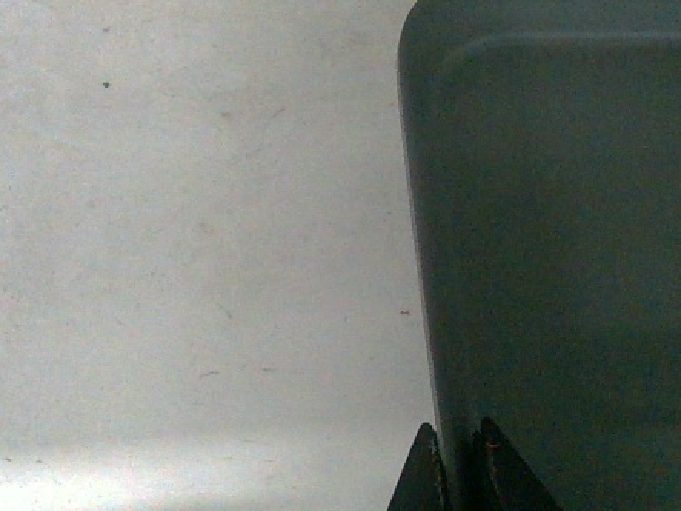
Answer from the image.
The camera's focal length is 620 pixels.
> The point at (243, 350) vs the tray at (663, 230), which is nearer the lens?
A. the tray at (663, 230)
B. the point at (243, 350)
A
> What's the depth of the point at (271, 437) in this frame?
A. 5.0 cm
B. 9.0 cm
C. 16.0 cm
C
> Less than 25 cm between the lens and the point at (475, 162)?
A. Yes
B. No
A
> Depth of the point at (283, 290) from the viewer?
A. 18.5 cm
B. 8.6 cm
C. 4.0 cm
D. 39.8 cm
A
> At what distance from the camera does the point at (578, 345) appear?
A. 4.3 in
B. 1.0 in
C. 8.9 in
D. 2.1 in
A
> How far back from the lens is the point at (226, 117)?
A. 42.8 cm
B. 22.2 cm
B
